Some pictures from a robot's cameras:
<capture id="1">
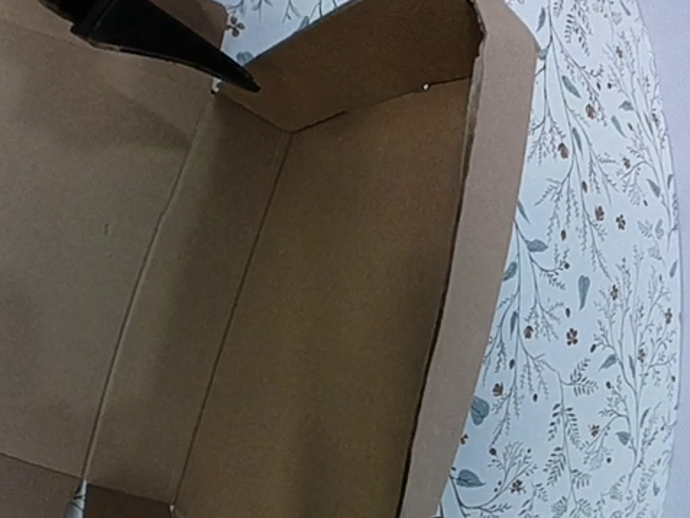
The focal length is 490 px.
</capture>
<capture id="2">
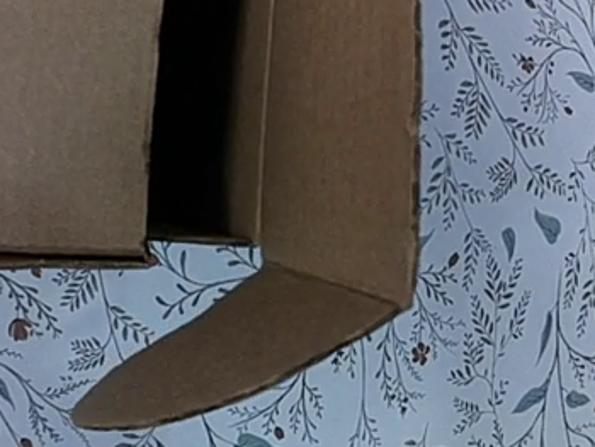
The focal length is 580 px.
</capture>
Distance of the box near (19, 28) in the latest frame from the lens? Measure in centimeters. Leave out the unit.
10.5
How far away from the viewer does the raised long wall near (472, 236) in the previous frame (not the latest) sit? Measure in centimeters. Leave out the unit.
13.6
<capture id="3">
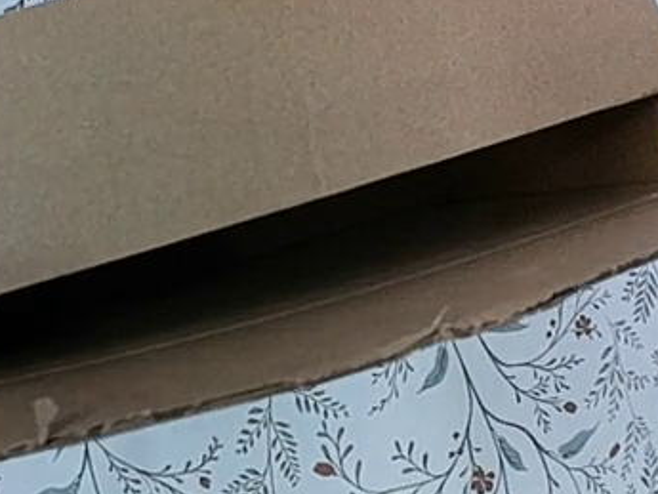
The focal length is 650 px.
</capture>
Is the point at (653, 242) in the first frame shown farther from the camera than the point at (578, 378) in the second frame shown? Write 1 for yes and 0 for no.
1
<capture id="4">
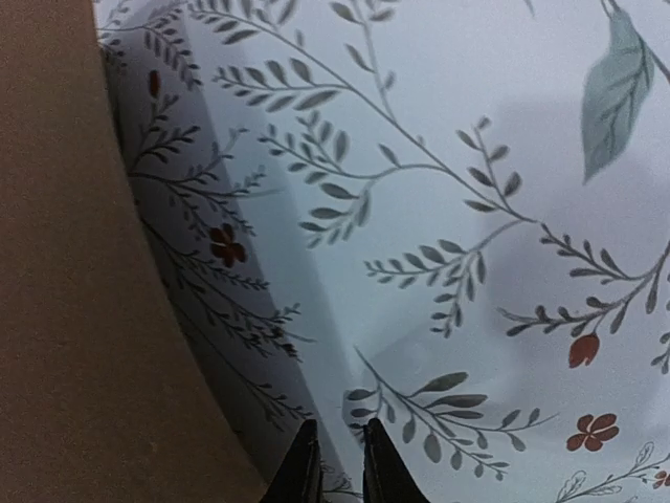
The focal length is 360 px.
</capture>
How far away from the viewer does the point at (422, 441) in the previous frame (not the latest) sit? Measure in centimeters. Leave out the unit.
33.6
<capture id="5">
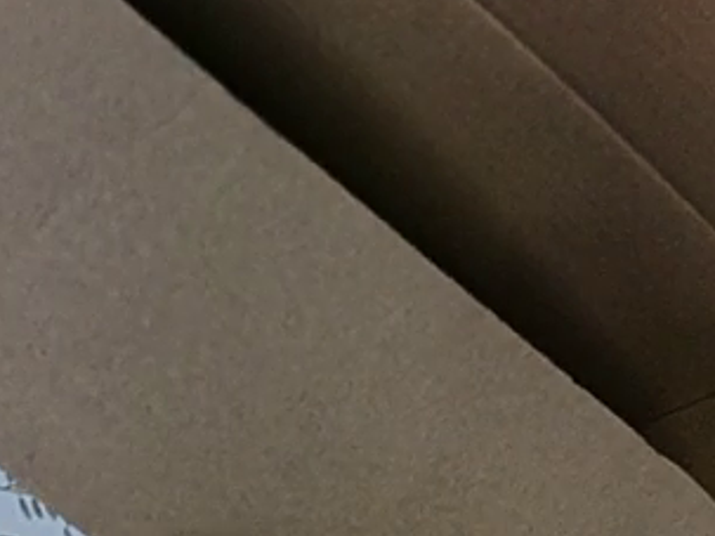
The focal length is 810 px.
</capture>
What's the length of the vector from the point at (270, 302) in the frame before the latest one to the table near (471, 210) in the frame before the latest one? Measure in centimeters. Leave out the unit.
6.5
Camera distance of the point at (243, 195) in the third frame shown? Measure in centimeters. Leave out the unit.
12.6
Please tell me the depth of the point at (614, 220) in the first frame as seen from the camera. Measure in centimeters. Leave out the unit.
45.7
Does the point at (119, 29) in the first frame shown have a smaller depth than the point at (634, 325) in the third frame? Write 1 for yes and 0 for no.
1
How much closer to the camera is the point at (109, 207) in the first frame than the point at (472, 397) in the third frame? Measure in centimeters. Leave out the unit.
7.9
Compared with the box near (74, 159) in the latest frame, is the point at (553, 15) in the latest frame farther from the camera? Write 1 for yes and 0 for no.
1
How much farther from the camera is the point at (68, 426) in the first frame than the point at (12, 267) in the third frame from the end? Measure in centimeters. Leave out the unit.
13.1
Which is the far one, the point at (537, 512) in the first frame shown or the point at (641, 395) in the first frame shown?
point at (641, 395) in the first frame shown
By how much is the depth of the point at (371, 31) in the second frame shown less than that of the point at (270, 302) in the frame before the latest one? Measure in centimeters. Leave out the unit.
2.2
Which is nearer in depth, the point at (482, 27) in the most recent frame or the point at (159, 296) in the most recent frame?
point at (159, 296) in the most recent frame
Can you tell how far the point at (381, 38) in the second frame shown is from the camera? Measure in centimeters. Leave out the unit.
8.4
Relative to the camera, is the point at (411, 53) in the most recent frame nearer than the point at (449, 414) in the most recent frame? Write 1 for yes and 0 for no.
0
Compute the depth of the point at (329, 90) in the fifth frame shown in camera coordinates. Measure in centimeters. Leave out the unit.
17.9
